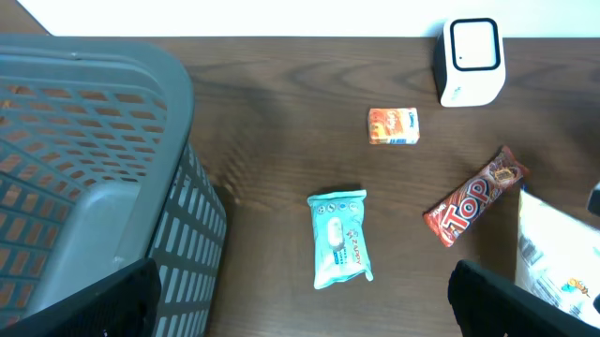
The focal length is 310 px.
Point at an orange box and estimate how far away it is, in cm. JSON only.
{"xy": [392, 122], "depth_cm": 47.6}
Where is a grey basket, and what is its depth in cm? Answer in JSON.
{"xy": [109, 200], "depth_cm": 46.0}
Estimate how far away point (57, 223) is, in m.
0.419
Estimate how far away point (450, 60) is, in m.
0.466
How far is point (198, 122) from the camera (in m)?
0.532
